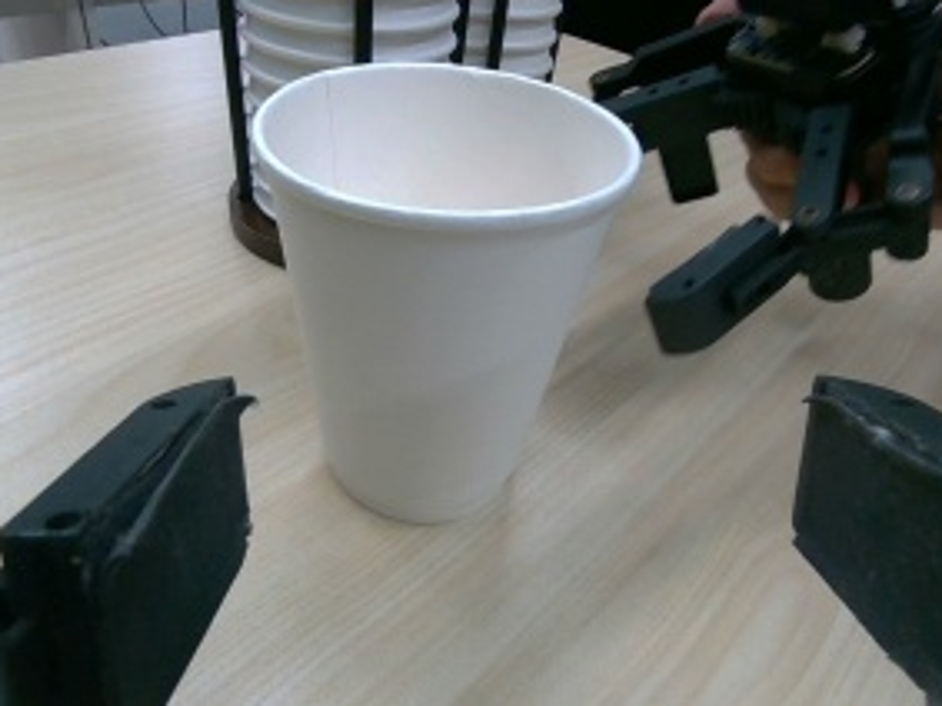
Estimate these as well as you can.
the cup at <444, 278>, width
7.2 centimeters

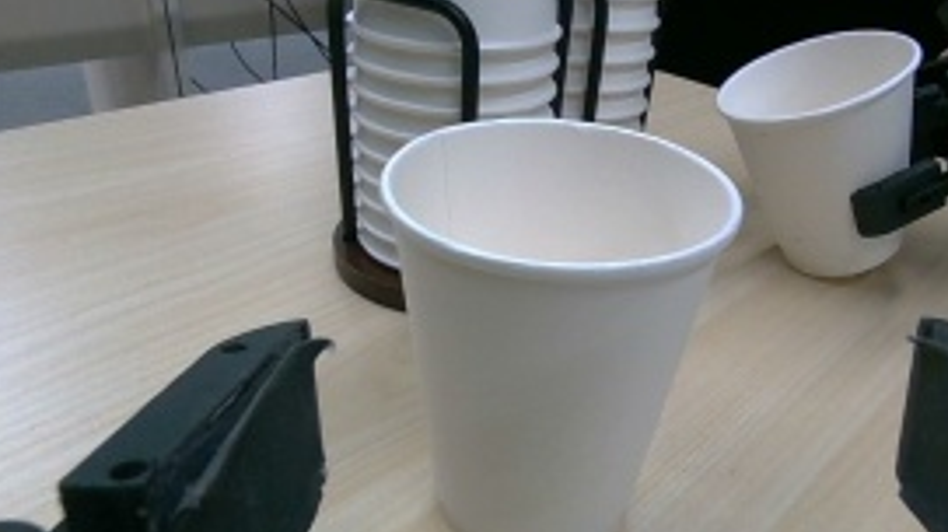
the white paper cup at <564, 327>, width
7.1 centimeters

